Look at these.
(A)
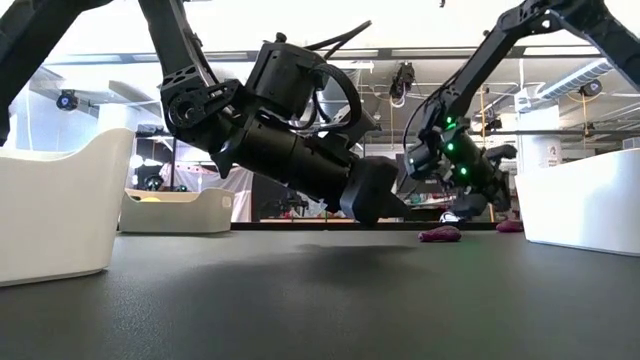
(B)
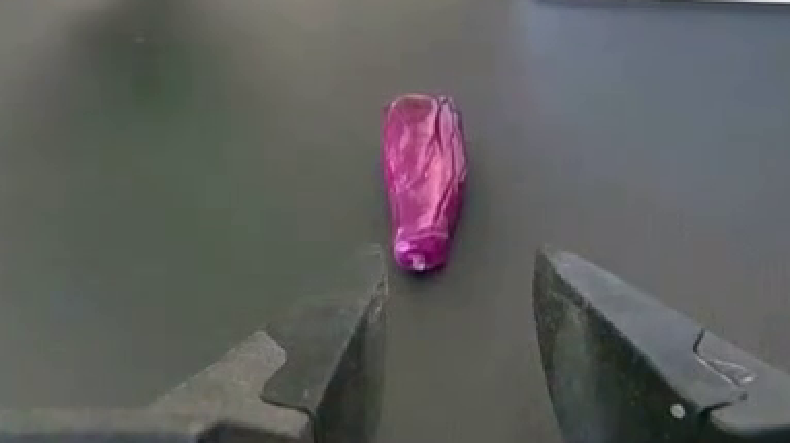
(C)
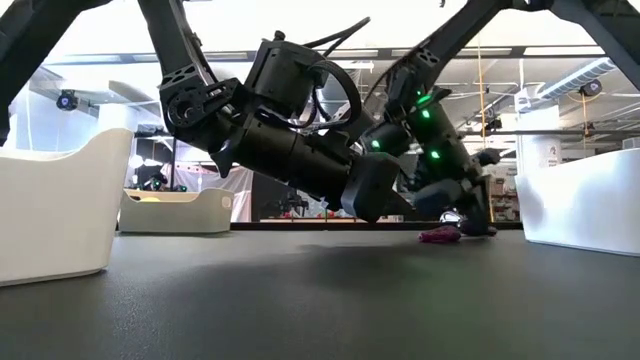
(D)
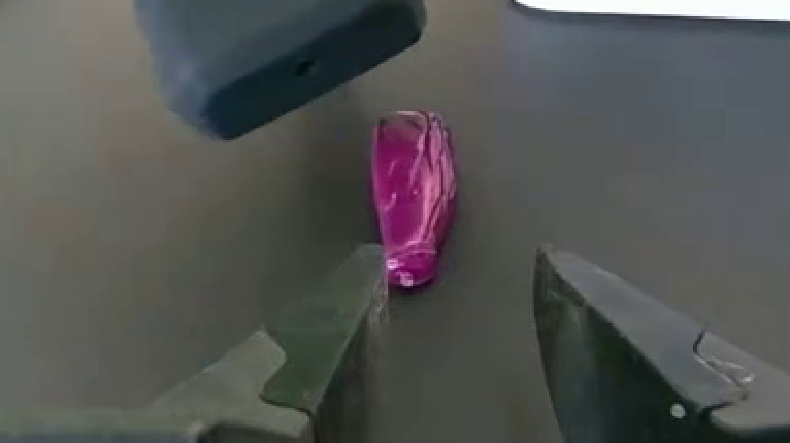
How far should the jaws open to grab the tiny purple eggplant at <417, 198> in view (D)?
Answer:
0.020 meters or so.
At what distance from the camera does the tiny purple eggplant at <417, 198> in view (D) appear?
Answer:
Roughly 0.159 meters from the viewpoint.
